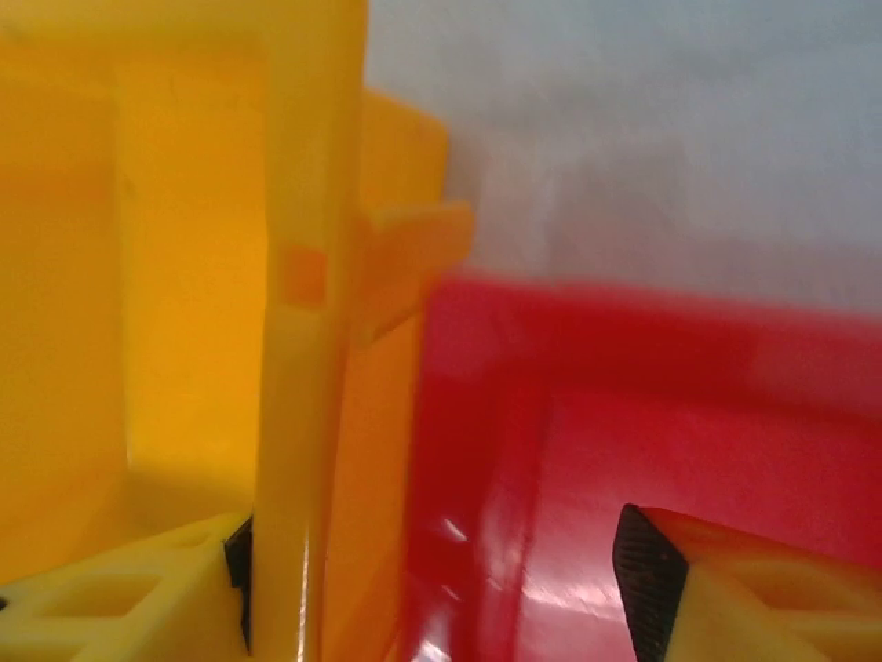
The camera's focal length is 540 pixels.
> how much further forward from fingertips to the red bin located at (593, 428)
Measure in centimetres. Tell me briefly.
4.2 centimeters.
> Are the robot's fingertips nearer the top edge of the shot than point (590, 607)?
Yes.
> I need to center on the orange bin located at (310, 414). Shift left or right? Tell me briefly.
It's left for the orange bin located at (310, 414).
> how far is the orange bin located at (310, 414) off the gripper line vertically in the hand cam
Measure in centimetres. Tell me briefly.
Around 3.2 centimeters up, I think.
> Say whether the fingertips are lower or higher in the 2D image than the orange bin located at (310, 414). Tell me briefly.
In the 2D image, the fingertips appear lower than the orange bin located at (310, 414).
